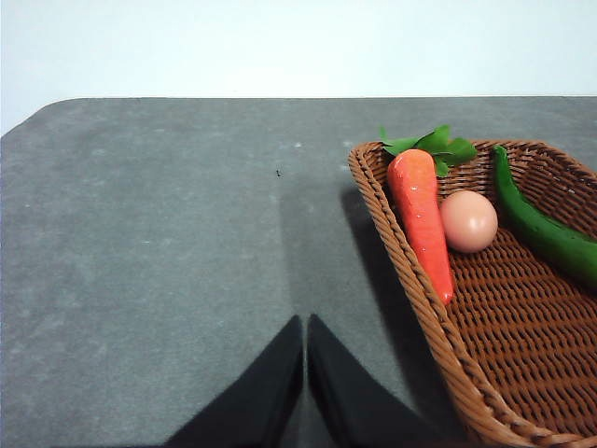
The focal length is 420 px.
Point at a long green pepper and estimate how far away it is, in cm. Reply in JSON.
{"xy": [546, 234], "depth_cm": 32.2}
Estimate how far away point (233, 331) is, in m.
0.278
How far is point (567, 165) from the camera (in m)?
0.369
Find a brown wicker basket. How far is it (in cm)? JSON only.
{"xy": [415, 290], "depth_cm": 22.2}
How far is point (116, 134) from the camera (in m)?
0.561
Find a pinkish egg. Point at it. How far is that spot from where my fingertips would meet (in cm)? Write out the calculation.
Where the fingertips would meet: pixel (308, 326), depth: about 12.3 cm
Pinkish egg: pixel (468, 221), depth: about 31.5 cm
Forward = object depth - fingertip depth = 31.5 - 12.3 = 19.2 cm
Right of the fingertips: about 12.0 cm
Down from the fingertips: about -3.2 cm
Straight-line distance = sqrt(forward^2 + right^2 + down^2) = sqrt(19.2^2 + 12.0^2 + (-3.2)^2) = 22.9 cm
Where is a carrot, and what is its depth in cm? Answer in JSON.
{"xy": [422, 219], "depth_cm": 31.1}
